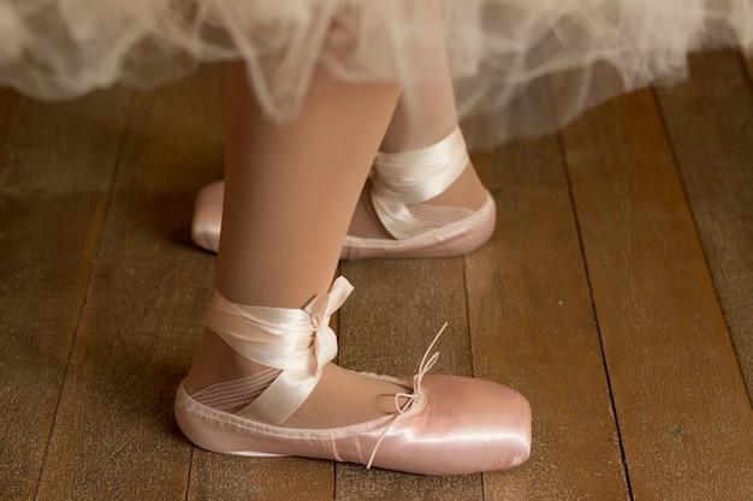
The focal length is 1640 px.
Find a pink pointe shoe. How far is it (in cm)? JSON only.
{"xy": [380, 441], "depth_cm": 108.8}
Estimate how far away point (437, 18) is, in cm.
87.0
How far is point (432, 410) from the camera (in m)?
1.106
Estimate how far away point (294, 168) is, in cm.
96.6
